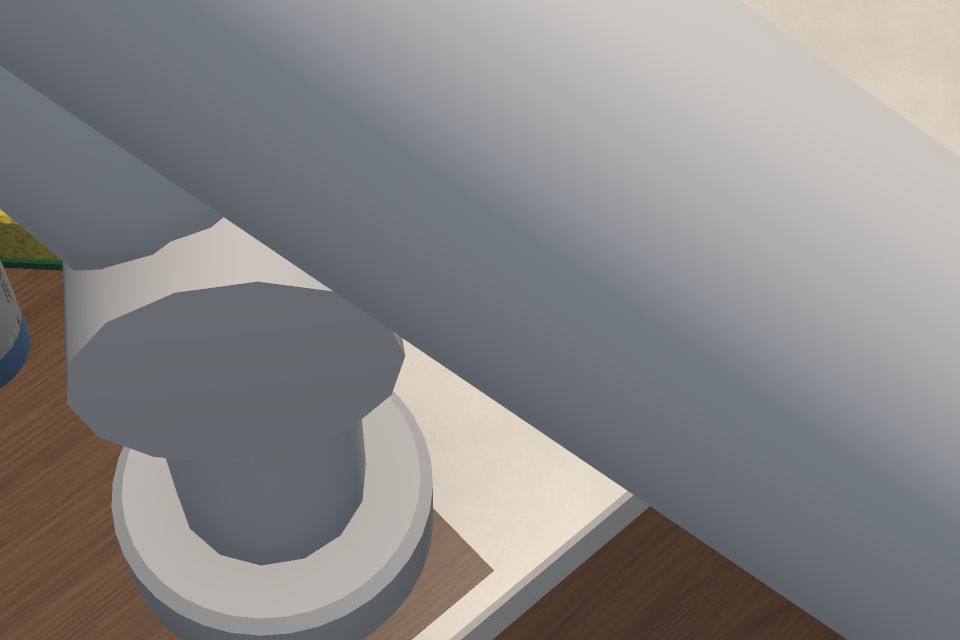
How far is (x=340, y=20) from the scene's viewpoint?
170 millimetres

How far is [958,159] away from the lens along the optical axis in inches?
7.66

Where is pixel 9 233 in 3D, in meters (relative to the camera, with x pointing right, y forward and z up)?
(-0.173, 0.562, 0.032)

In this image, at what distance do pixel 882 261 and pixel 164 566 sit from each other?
0.346 metres

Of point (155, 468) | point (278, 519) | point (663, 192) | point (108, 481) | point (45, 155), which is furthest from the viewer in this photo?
point (108, 481)

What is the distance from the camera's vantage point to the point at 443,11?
171 mm

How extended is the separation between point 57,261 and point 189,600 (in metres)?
0.166

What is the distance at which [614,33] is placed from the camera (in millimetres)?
175

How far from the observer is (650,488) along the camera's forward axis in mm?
196

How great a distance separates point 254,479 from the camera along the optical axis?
17.02 inches

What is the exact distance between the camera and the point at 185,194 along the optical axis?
32.8cm

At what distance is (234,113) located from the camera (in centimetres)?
17.7

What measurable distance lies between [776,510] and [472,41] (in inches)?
2.65

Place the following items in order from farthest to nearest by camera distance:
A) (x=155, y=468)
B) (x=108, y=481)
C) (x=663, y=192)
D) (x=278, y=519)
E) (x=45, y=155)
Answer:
(x=108, y=481), (x=155, y=468), (x=278, y=519), (x=45, y=155), (x=663, y=192)

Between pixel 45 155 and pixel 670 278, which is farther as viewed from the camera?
pixel 45 155

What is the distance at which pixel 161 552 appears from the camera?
0.482m

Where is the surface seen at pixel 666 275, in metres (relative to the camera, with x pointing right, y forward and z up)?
(0.021, 0.175, 0.005)

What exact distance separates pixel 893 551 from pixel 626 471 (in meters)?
0.034

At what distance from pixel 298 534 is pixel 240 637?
0.039 meters

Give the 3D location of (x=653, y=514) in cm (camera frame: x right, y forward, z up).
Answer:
(13.7, 120.9, -15.4)

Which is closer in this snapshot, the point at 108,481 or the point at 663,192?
the point at 663,192

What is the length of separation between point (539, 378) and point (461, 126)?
3.4 centimetres
